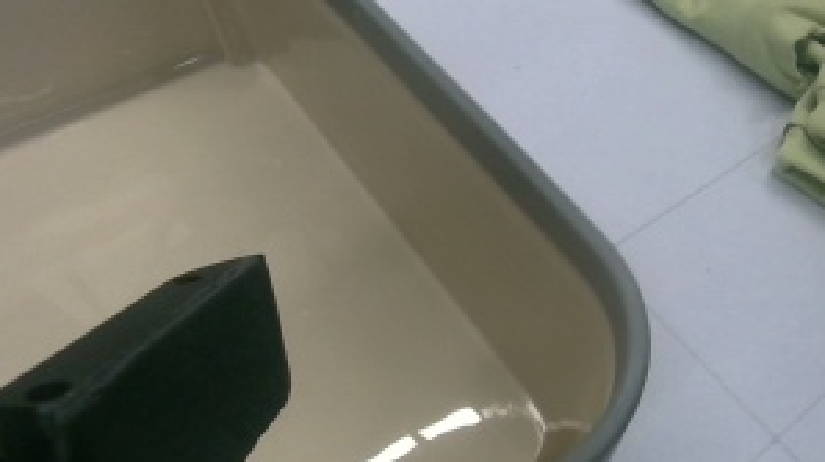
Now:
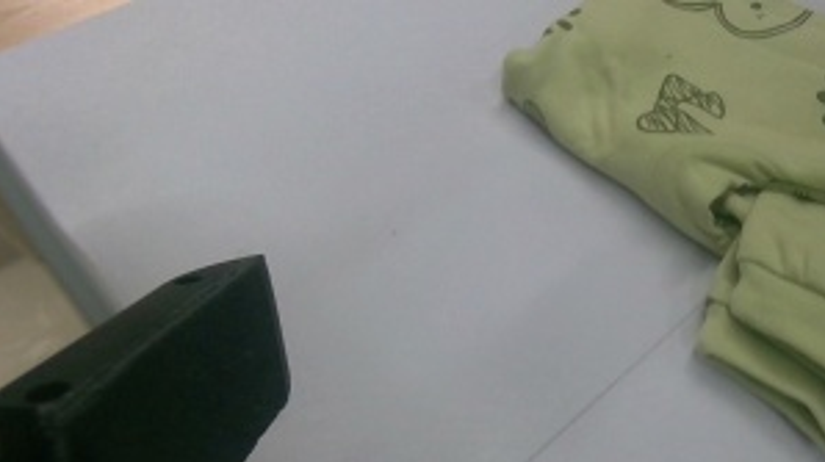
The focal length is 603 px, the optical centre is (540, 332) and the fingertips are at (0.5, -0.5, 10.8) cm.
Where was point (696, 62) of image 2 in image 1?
out of view
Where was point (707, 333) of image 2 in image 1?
[785, 150]
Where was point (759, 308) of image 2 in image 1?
out of view
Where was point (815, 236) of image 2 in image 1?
out of view
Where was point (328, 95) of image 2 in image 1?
out of view
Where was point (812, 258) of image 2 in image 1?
out of view
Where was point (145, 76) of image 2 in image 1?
out of view
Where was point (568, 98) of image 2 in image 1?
out of view
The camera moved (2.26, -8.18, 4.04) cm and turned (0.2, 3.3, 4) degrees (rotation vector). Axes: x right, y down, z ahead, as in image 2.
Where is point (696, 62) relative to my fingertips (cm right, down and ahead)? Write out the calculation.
Match in image 1: out of view, so can't triangulate
Depth by eye ~ 26.6 cm
Right of the camera = (x - centre x) * depth / focal length = (696 - 540) * 26.6 / 603 = 6.9 cm
Down from the camera = (y - centre y) * depth / focal length = (62 - 332) * 26.6 / 603 = -11.9 cm
From the fingertips = (right, down, depth) - fingertips = (6.9, -11.9, 26.6) - (0.5, -0.5, 10.8) = (6.4, -11.4, 15.8) cm
Between the fingers? no
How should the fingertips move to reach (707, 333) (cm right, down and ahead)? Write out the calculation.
Match in image 1: (785, 150)
Lens distortion: small
With the camera's turn undone = (785, 150) rotated by (-0.2, -3.3, -4) degrees = (732, 141)
Shift in y = 141 - 333 = -192 px
Pixels from centre = 141 - 332 = -191 px
Depth = (focal length * move down - pixels from centre * move ahead) / shift = (603 * (-8.18) - (-191) * 4.04) / (-192) = (-4932.54 - (-771.64)) / (-192) = -4160.9 / (-192) = 21.7 cm
Right of the camera = (x - centre x) * depth / focal length = (707 - 540) * 21.7 / 603 = 6.0 cm
Down from the camera = (y - centre y) * depth / focal length = (333 - 332) * 21.7 / 603 = 0.0 cm
From the fingertips = (right, down, depth) - fingertips = (6.0, 0.0, 21.7) - (0.5, -0.5, 10.8) = (5.5, 0.5, 10.9) cm
Between the fingers? no
